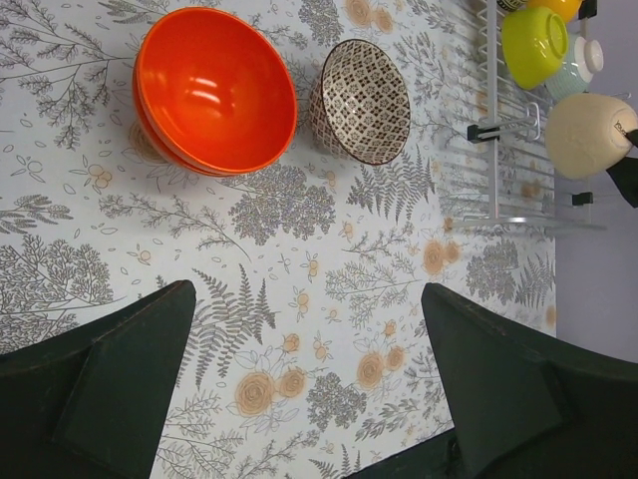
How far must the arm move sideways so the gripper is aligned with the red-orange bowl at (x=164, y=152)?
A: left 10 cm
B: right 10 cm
A

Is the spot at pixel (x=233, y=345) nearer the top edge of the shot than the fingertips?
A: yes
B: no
B

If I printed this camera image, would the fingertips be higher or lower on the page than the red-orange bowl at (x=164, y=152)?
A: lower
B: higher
A

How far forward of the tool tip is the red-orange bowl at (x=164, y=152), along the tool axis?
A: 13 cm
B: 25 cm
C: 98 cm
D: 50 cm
A

